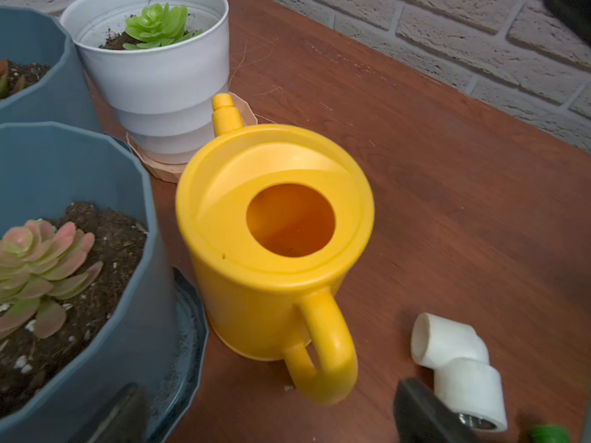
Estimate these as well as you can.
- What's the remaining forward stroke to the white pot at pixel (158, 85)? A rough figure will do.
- 0.18 m
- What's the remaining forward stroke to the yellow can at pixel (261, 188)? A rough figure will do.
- 0.08 m
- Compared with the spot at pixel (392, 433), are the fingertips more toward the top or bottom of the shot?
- top
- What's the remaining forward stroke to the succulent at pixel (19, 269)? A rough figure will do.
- 0.05 m
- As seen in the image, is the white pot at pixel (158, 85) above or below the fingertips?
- above
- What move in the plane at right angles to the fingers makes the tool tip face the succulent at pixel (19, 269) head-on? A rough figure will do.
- left by 0.12 m; up by 0.01 m
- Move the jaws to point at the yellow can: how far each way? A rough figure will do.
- left by 0.01 m; up by 0.04 m
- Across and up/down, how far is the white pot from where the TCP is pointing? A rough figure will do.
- left by 0.09 m; up by 0.07 m
